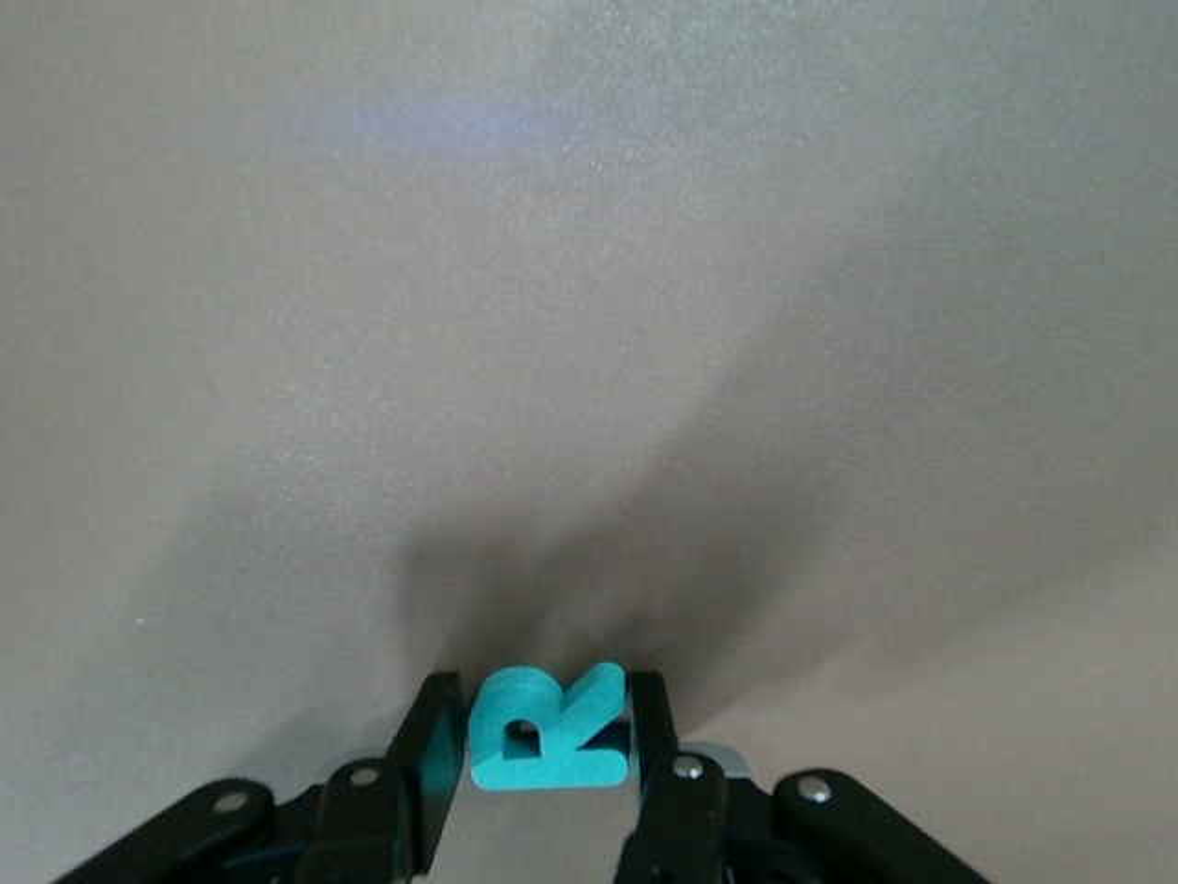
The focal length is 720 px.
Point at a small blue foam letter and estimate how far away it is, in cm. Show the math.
Position in the image: (521, 695)
Endpoints: (468, 729), (608, 725)
Apparent size = √((608 − 468)² + (729 − 725)²) = 140 px
True size ≈ 3.0 cm
Distance from the camera = focal length × true size / apparent size = 720 × 3.0 / 140 = 15.4 cm
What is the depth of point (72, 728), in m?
0.16
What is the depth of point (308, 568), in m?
0.15
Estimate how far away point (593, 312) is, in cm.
14.0
